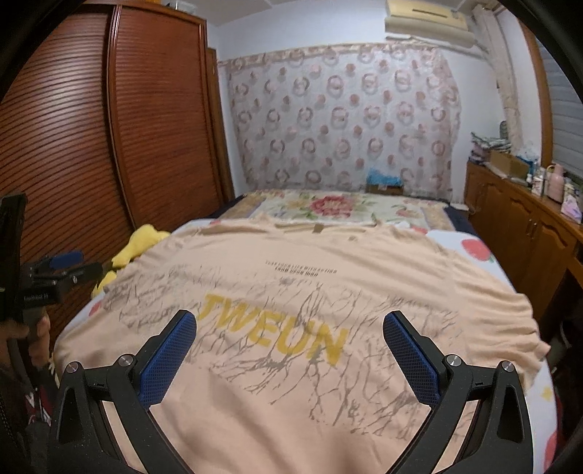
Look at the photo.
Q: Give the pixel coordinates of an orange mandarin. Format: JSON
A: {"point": null}
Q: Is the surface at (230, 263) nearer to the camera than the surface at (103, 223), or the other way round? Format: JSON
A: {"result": "surface at (230, 263)"}
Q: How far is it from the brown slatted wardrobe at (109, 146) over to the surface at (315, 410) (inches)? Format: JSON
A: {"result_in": 38.8}
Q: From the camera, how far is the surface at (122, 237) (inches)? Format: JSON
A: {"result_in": 28.7}
